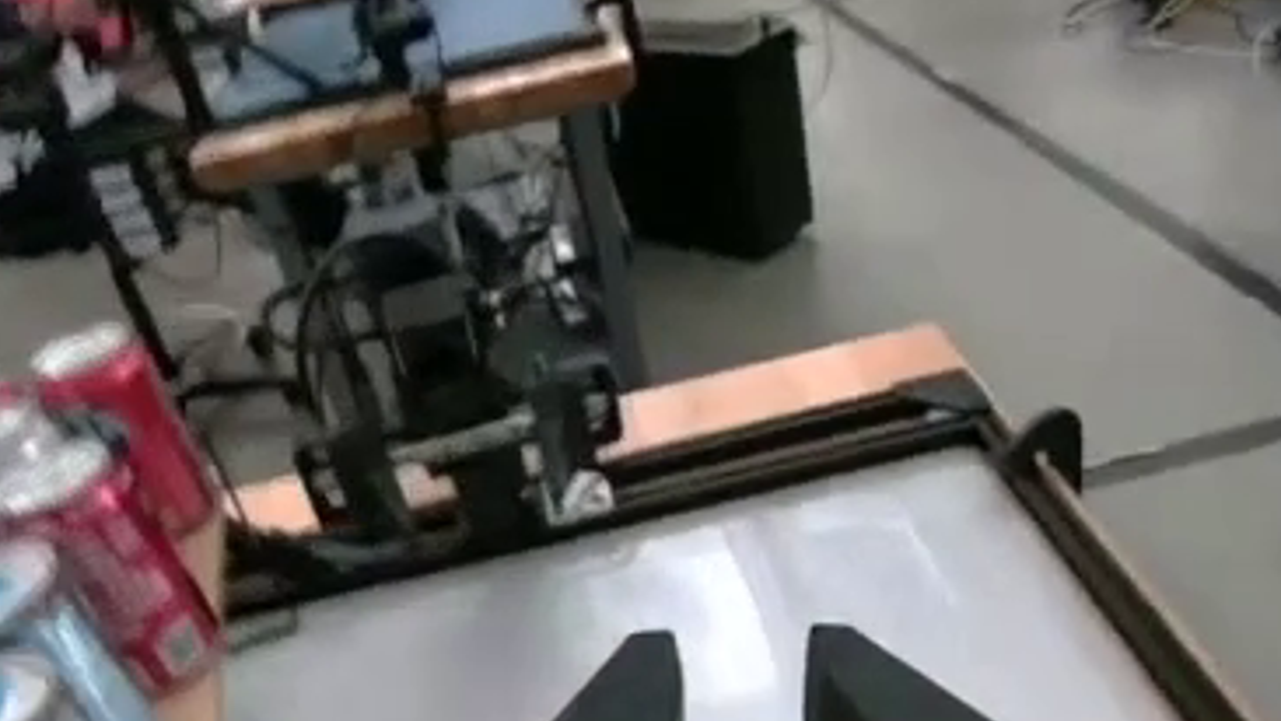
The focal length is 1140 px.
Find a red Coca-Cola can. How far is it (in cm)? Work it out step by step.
Pixel: (61, 502)
Edges: (36, 460), (212, 665)
Size in the image = sqrt((212 - 36)**2 + (665 - 460)**2) = 270 px
True size ~ 13.0 cm
Depth = focal length * true size / size in the image = 1140 * 13.0 / 270 = 54.9 cm
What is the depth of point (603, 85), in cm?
206.4
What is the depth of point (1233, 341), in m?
2.294
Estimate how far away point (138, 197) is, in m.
2.245
